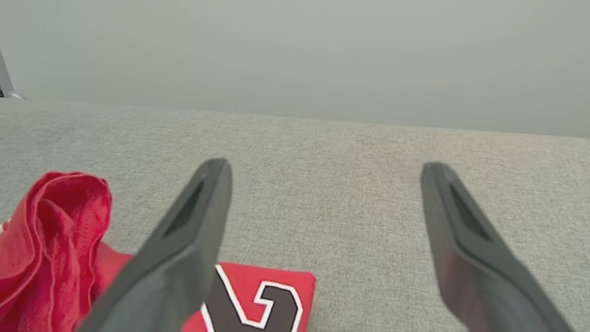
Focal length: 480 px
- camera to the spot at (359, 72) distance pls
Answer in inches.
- About 27.0 in from the camera.
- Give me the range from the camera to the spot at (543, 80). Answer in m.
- Its depth is about 0.629 m.
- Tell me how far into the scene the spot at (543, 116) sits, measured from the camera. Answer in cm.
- The spot at (543, 116) sits about 65.6 cm away.
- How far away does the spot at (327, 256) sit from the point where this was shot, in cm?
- About 30.5 cm from the camera.
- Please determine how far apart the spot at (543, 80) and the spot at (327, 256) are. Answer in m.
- It comes to 0.485 m.
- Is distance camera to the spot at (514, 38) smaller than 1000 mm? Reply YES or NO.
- YES
